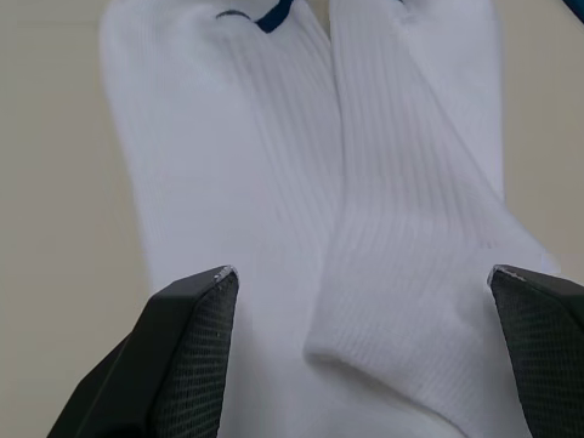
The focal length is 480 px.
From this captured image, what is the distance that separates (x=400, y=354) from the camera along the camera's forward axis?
0.10 meters

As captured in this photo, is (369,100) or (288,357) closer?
(288,357)

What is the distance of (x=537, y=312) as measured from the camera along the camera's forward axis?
0.08 metres

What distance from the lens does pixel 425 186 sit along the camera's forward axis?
13.0cm

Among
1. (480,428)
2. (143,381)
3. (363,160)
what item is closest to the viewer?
(143,381)

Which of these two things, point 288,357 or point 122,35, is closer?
point 288,357

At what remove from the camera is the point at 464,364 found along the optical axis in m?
0.10

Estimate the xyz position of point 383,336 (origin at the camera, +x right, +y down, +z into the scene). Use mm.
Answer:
(20, 26, 106)

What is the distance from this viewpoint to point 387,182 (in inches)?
5.31

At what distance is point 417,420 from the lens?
0.331ft

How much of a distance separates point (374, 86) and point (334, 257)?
65 mm

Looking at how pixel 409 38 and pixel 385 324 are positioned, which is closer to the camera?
pixel 385 324

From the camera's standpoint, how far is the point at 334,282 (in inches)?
4.65

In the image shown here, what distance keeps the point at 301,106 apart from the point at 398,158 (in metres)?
0.04

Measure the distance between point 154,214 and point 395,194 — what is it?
65 mm

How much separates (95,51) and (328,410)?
13.4 centimetres

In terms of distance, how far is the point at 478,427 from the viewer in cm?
9.9

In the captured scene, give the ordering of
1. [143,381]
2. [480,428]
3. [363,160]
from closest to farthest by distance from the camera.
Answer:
[143,381] < [480,428] < [363,160]

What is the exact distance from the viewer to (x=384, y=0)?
0.619 ft

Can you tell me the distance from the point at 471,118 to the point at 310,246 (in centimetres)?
8.3

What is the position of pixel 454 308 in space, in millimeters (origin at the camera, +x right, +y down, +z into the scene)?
(38, 21, 108)

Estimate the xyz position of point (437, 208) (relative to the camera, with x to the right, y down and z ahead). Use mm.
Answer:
(39, -3, 125)

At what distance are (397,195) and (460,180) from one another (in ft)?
0.06
